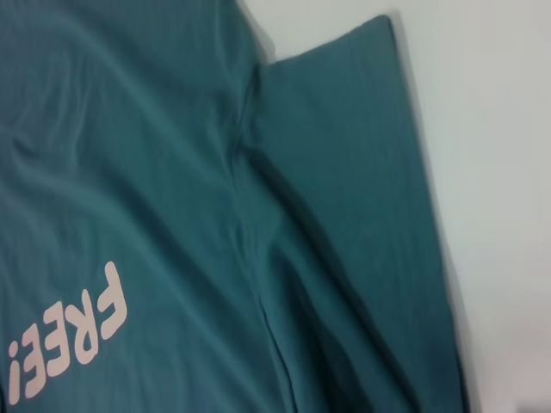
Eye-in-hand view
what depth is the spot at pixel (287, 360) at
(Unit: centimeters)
It's 24.5cm away.
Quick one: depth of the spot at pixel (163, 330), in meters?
The spot at pixel (163, 330) sits about 0.313m away.
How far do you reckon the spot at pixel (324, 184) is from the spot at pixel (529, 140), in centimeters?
approx 9.3cm
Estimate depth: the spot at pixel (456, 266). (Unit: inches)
The depth is 8.2in.
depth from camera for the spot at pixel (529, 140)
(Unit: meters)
The camera is 0.198m from the spot at pixel (529, 140).
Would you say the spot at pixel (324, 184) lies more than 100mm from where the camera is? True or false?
true
